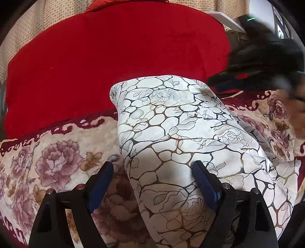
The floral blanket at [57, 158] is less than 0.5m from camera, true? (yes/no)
yes
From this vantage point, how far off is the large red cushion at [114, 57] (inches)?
13.9in
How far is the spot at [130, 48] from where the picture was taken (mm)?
356mm
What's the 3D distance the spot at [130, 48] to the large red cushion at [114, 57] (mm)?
71mm
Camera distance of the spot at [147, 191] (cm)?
10.8cm
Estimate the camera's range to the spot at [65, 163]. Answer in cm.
20.1cm
